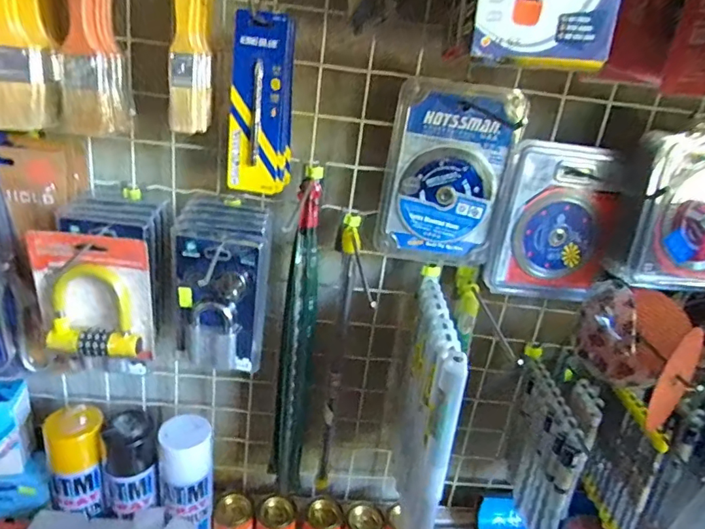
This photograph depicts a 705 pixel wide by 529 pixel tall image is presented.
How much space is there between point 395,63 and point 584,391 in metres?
0.45

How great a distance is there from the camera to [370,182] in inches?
21.82

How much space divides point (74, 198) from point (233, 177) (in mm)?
169

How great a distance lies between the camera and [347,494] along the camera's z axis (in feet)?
2.46

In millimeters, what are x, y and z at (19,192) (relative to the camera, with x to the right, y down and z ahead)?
(-337, -73, 502)

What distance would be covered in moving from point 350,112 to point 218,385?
0.41 metres

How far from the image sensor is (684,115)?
0.54 meters

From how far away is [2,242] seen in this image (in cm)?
51.5

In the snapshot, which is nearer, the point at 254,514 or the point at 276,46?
the point at 276,46

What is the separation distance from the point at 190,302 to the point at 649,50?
46.6 cm

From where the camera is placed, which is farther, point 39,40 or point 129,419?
point 129,419

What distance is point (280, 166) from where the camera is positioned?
50.6cm

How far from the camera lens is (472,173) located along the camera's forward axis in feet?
1.77

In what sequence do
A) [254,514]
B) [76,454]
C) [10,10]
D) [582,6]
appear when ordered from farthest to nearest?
[254,514], [76,454], [10,10], [582,6]

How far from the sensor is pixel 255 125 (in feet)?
1.59

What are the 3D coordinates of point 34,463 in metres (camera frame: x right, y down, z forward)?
(-0.412, 0.257, 0.641)

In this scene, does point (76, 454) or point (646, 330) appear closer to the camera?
point (646, 330)

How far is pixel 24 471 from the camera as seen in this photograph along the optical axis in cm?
62.4

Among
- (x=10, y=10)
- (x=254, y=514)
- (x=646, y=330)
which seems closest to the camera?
(x=10, y=10)

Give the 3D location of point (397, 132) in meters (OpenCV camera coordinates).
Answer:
(0.047, -0.139, 0.524)

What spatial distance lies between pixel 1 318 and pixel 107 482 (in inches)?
9.33

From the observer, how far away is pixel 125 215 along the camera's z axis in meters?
0.51

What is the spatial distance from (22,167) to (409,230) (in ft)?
1.32
